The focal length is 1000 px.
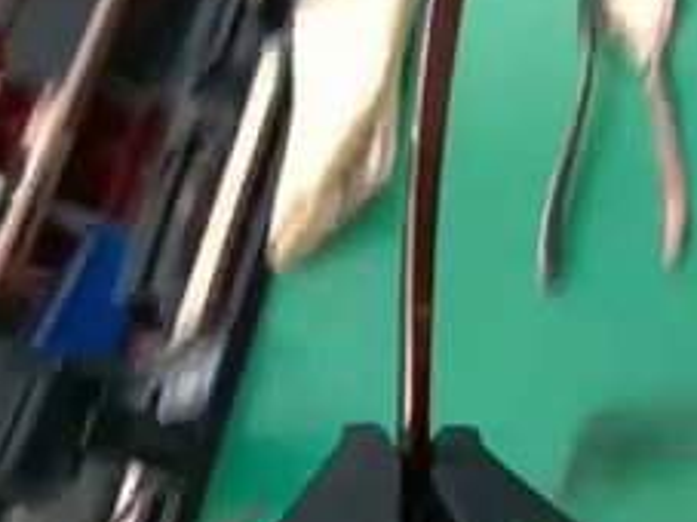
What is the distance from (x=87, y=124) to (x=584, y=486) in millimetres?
3352

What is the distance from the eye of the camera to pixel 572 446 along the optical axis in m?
0.375

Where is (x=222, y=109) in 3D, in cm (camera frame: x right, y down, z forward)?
(-35.2, -41.9, 275.3)

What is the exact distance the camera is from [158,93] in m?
3.471

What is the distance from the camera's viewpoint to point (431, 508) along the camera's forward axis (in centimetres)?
8.8

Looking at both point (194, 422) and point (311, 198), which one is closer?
point (311, 198)

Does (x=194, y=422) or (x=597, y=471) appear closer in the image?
(x=597, y=471)

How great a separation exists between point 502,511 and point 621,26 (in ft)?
1.302

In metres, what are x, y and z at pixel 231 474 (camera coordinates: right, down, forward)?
(-0.078, 0.141, 0.649)

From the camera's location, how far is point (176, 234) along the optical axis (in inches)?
98.43

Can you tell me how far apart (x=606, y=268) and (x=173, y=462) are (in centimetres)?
37.7

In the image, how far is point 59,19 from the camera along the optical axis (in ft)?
10.052

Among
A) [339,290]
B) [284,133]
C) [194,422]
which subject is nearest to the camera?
[339,290]

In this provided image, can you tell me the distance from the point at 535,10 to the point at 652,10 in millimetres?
105

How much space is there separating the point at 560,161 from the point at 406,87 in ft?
0.683

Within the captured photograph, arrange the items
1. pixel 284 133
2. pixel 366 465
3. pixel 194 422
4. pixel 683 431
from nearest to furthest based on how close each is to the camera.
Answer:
pixel 366 465 < pixel 683 431 < pixel 194 422 < pixel 284 133

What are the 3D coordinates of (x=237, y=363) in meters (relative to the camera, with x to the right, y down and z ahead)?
(-0.079, 0.073, 0.697)

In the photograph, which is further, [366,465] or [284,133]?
[284,133]

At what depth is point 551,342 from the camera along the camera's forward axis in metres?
0.411

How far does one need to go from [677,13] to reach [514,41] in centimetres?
12.2

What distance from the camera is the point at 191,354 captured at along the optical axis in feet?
2.425

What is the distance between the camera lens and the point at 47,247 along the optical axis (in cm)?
348.6

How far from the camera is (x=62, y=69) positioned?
121.64 inches
